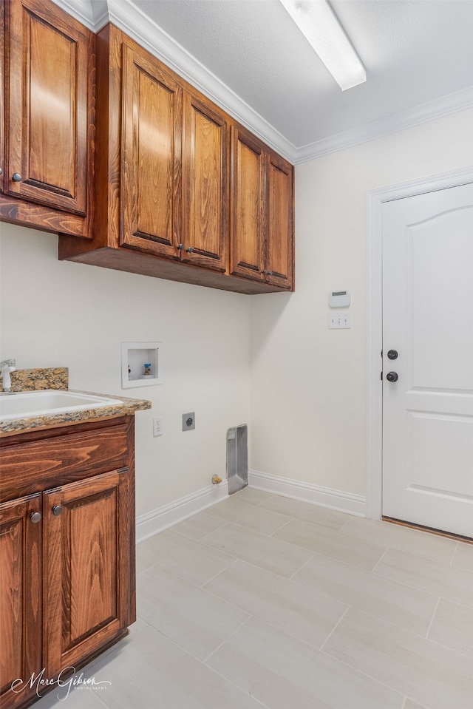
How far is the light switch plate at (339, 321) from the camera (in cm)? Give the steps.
Edge pixels: (328, 320), (350, 320)
Real span ≈ 15.1 cm
Apparent span = 350 − 328 = 22 px
Focal length ≈ 380 px
Depth = focal length × real span / apparent span = 380 × 15.1 / 22 = 260.8 cm
